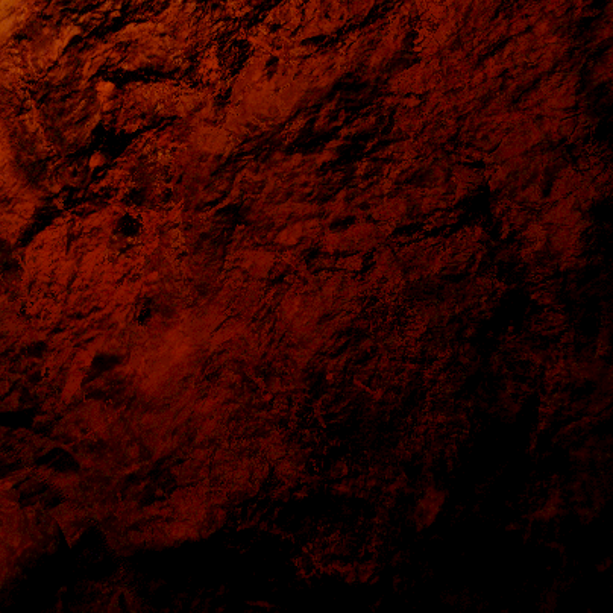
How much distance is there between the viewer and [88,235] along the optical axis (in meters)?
1.29

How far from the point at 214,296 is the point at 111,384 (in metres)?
0.32

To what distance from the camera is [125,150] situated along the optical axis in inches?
51.1

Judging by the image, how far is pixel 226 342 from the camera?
42.8 inches

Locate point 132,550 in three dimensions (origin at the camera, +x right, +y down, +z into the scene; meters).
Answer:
(-0.33, 0.45, 0.93)

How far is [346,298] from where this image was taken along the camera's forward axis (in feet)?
3.46

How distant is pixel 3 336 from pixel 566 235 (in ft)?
4.56

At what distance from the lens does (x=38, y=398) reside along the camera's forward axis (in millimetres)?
1182

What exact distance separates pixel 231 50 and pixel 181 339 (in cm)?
79

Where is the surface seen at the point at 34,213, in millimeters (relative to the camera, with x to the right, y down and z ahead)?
(-820, -279, 1346)

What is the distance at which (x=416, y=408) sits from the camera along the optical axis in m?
0.98

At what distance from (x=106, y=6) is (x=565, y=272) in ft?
4.64

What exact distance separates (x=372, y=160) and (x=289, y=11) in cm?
50

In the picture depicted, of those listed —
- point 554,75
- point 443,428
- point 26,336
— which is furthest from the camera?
point 26,336

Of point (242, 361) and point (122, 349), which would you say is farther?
point (122, 349)

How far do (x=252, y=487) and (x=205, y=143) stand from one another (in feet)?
2.79

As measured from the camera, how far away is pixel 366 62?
118 centimetres

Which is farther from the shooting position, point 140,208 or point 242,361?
point 140,208

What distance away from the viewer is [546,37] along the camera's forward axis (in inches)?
41.8

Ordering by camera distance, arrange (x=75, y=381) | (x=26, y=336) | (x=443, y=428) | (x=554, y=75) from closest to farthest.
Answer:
(x=443, y=428) < (x=554, y=75) < (x=75, y=381) < (x=26, y=336)

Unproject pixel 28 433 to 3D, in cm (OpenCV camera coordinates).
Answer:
(-68, 31, 115)

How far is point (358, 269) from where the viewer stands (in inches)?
42.3

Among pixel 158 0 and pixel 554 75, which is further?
pixel 158 0
